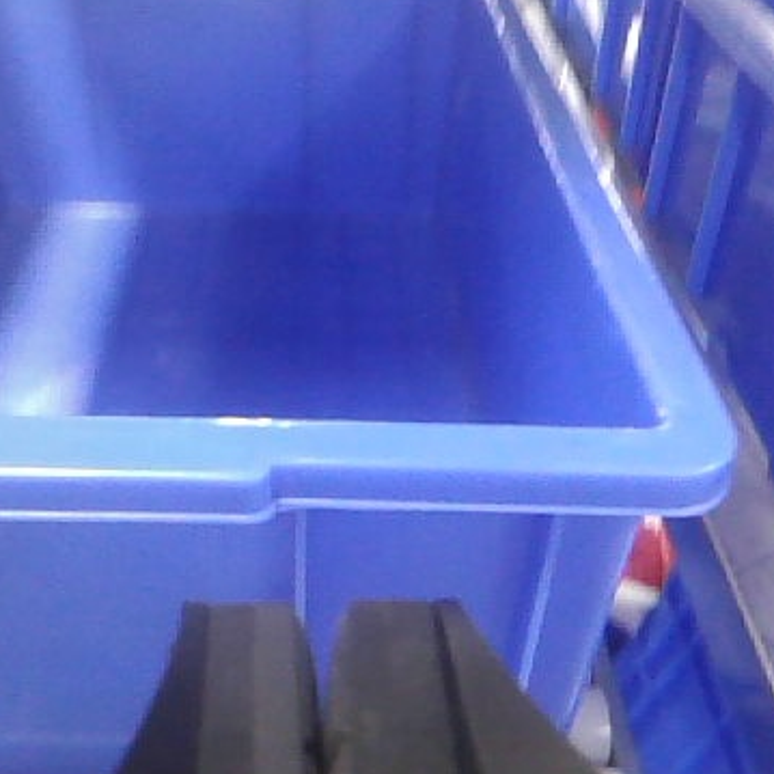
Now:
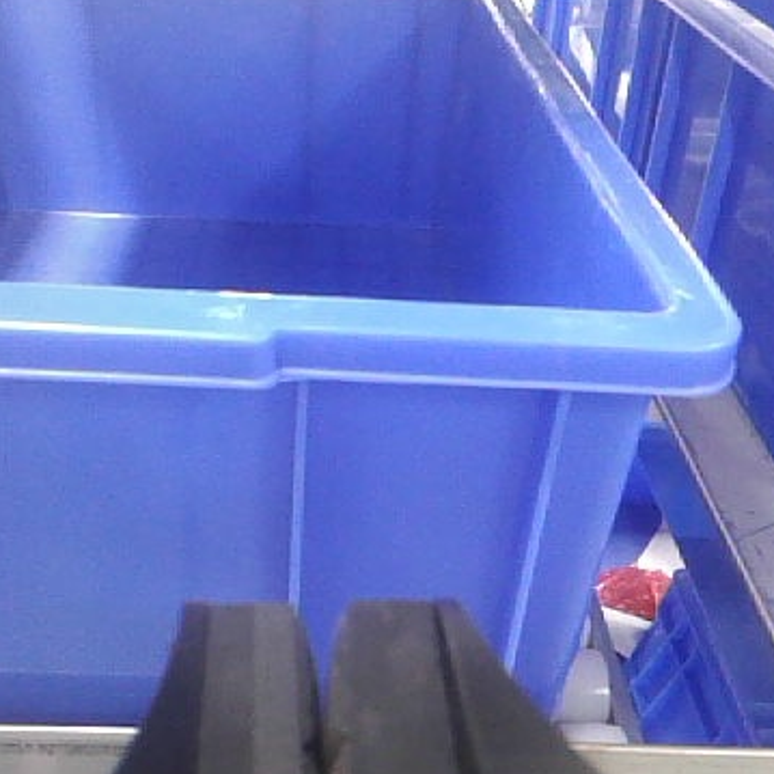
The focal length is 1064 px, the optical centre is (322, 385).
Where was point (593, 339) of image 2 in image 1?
[588, 468]
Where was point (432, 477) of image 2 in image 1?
[431, 581]
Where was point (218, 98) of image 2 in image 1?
[215, 91]
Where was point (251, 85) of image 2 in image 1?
[247, 77]
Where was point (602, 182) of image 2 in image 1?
[599, 248]
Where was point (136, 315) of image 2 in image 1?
[134, 454]
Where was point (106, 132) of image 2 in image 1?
[103, 130]
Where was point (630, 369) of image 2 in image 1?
[624, 496]
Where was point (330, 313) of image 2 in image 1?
[326, 443]
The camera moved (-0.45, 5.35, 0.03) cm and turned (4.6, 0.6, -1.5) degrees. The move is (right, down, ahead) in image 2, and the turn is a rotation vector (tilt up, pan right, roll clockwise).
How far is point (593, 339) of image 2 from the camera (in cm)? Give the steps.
Same point in image 1: (588, 468)
Lens distortion: small
With the camera's turn undone = (588, 468) rotated by (-4.6, -0.6, 1.5) degrees = (575, 561)
Disparity in y = 561 − 339 = 222 px
Pixels from centre = 561 − 385 = 176 px
Depth = (focal length × move down − pixels from centre × move ahead) ÷ disparity = (1064 × 5.35 − 176 × 0.03) ÷ 222 = (5692.4 − 5.28) ÷ 222 = 5687.12 ÷ 222 = 25.6 cm
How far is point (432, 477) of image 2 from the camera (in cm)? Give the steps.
Same point in image 1: (431, 581)
Lens distortion: small
With the camera's turn undone = (431, 581) rotated by (-4.6, -0.6, 1.5) degrees = (415, 673)
Disparity in y = 673 − 477 = 196 px
Pixels from centre = 673 − 385 = 288 px
Depth = (focal length × move down − pixels from centre × move ahead) ÷ disparity = (1064 × 5.35 − 288 × 0.03) ÷ 196 = (5692.4 − 8.64) ÷ 196 = 5683.76 ÷ 196 = 29.0 cm
